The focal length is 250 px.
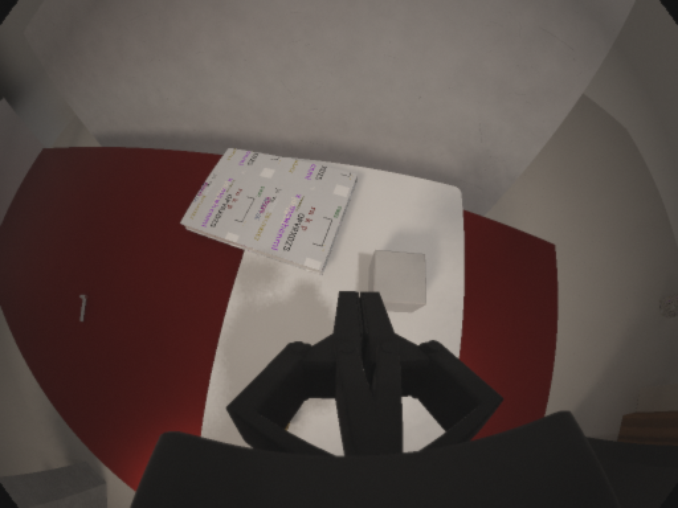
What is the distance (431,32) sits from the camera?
0.258 metres

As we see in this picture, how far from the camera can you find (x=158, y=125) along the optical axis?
0.595m

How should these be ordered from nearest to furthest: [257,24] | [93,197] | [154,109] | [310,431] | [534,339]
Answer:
[310,431]
[534,339]
[257,24]
[93,197]
[154,109]

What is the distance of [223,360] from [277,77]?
19.35 inches

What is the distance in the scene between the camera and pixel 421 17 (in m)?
0.240

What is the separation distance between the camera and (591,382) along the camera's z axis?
80.2 cm

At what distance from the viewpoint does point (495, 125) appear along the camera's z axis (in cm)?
36.4

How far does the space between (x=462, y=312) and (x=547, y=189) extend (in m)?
1.714

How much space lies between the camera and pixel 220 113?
52.4cm

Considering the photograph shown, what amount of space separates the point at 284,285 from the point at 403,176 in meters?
0.205

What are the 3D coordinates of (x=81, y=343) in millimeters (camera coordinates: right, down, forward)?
(-382, 133, 221)

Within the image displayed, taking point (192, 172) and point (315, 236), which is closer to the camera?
point (315, 236)

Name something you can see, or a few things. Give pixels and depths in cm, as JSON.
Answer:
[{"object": "block", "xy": [399, 279], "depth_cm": 21.6}, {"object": "hex key", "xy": [84, 306], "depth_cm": 23.8}, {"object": "book", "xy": [273, 207], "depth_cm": 28.0}]

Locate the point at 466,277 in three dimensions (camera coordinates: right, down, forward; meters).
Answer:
(0.148, 0.027, 0.269)

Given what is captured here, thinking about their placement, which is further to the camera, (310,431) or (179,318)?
(179,318)

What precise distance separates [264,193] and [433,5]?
0.360 meters

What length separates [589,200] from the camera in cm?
128.0

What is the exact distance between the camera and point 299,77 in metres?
0.399
